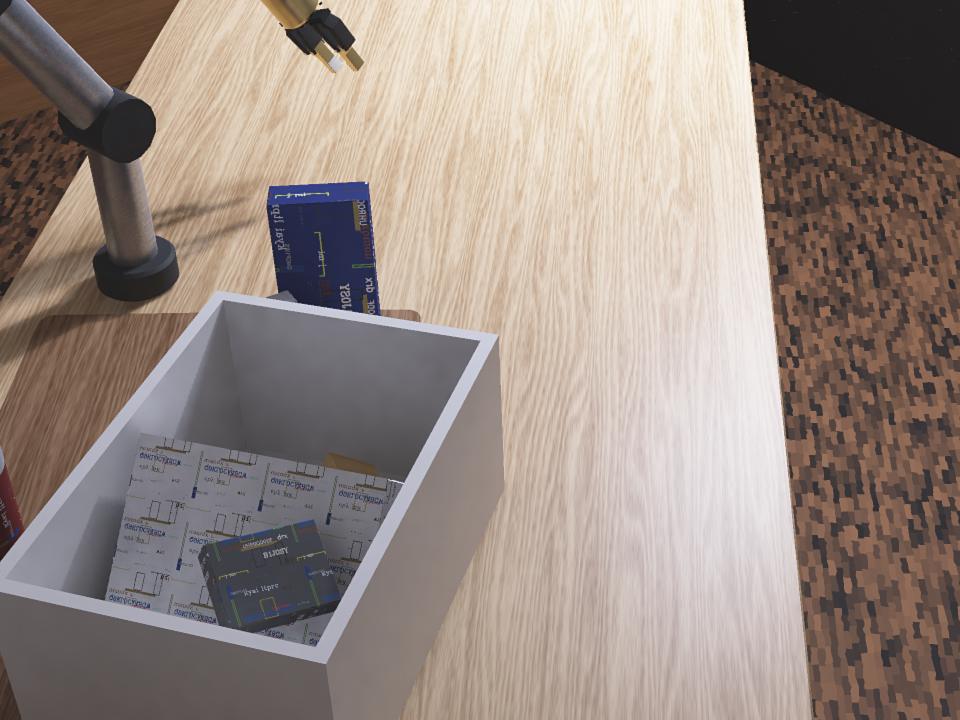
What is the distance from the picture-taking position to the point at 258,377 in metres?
1.407

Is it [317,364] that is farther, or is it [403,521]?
[317,364]

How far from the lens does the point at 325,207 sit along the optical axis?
147.4 cm

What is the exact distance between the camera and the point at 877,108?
12.309ft

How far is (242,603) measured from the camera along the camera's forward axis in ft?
3.647

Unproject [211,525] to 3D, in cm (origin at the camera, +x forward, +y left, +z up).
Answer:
(120.1, 20.6, -12.7)

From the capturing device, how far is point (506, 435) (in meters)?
1.471

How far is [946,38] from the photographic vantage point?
3.500m

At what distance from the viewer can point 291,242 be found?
4.907ft

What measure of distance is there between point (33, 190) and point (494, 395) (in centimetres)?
258.0

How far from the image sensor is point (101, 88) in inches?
60.76

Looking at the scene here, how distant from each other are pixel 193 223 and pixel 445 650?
73.3cm

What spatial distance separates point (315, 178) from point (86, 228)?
27.3 centimetres

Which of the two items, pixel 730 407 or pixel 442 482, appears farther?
pixel 730 407

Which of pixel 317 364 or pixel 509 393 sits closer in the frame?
pixel 317 364

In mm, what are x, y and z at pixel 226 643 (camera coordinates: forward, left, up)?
(1041, 168, -188)

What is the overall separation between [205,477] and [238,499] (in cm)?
3.3

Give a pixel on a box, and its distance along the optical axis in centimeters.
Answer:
[325, 245], 149.9 centimeters
